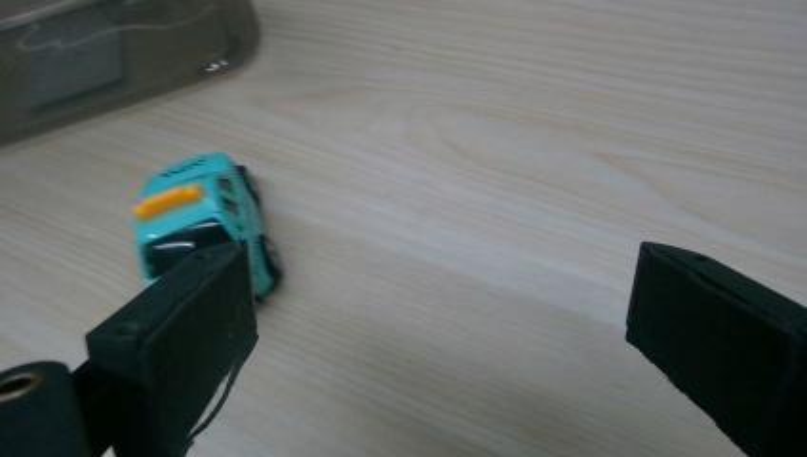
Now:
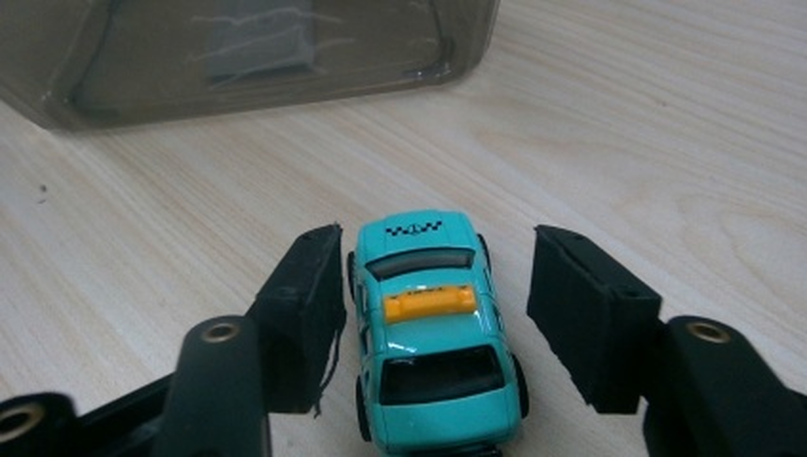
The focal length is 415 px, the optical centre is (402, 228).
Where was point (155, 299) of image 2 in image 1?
[0, 283]
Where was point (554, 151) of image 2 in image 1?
[316, 100]
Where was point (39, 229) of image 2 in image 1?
out of view
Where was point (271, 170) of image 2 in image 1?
[93, 167]
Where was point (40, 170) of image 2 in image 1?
out of view
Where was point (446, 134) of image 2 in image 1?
[234, 107]
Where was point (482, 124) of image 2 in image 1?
[262, 94]
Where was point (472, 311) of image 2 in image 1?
[200, 199]
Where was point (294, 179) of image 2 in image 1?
[113, 169]
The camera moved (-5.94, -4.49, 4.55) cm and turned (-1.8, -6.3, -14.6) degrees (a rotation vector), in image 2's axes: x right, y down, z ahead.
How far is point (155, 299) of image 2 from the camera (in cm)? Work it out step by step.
Same point in image 1: (0, 283)
Lens distortion: small
Corrected for the turn = (0, 283) rotated by (1.8, 6.3, 14.6) degrees = (81, 177)
Parallax in y = 177 - 299 = -122 px
Pixels from centre = 177 - 228 = -51 px
Depth = (focal length * move down - pixels from centre * move ahead) / parallax = (415 * (-4.49) - (-51) * 4.55) / (-122) = (-1863.35 - (-232.05)) / (-122) = -1631.3 / (-122) = 13.4 cm
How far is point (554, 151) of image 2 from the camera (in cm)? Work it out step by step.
Same point in image 1: (316, 100)
Lens distortion: small
Corrected for the turn = (316, 100) rotated by (1.8, 6.3, 14.6) degrees = (398, 76)
Parallax in x = 398 - 554 = -156 px
Pixels from centre = 398 - 402 = -4 px
Depth = (focal length * move right - pixels from centre * move ahead) / parallax = (415 * (-5.94) - (-4) * 4.55) / (-156) = (-2465.1 - (-18.2)) / (-156) = -2446.9 / (-156) = 15.7 cm
